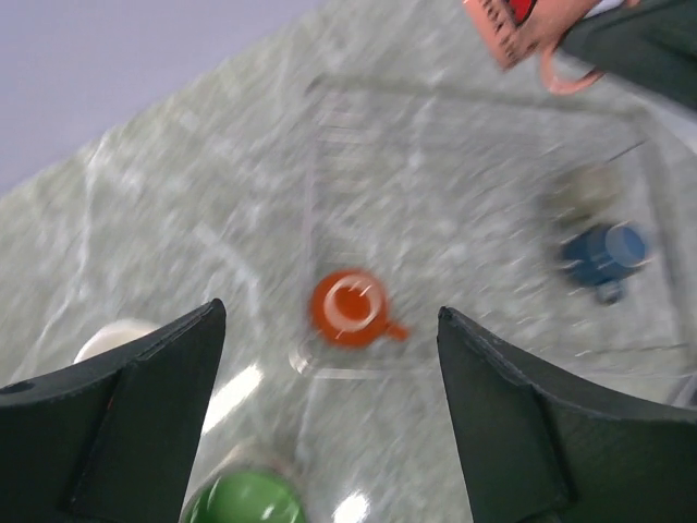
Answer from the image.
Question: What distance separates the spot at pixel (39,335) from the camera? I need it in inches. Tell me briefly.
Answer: 17.6 inches.

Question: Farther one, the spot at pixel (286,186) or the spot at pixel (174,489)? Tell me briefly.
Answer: It would be the spot at pixel (286,186).

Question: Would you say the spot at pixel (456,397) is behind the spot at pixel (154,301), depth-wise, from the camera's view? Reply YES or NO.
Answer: NO

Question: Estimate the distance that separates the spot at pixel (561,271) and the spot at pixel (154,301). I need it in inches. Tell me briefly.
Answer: It comes to 19.6 inches.

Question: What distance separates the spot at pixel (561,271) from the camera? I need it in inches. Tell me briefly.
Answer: Maybe 21.5 inches.

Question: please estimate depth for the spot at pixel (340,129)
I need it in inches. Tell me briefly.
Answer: 22.2 inches.

